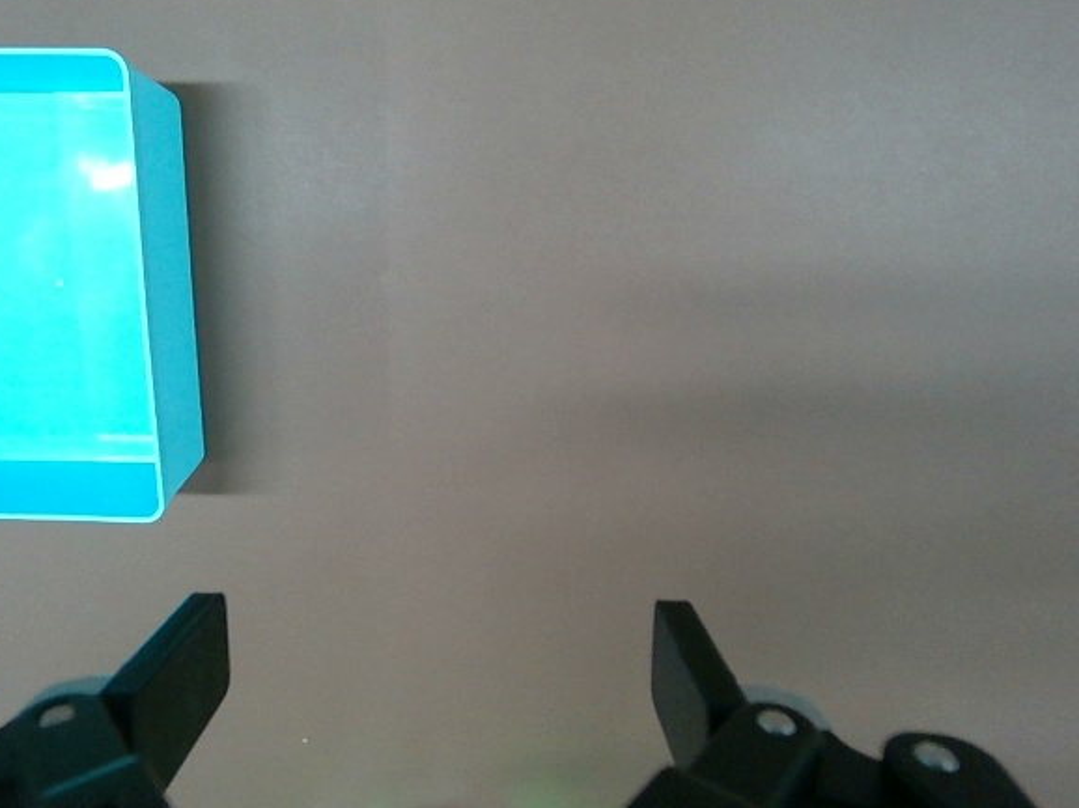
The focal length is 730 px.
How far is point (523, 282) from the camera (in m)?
0.59
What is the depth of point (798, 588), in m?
0.64
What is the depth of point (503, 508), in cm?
62.7
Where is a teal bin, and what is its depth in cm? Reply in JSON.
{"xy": [43, 377], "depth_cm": 61.0}
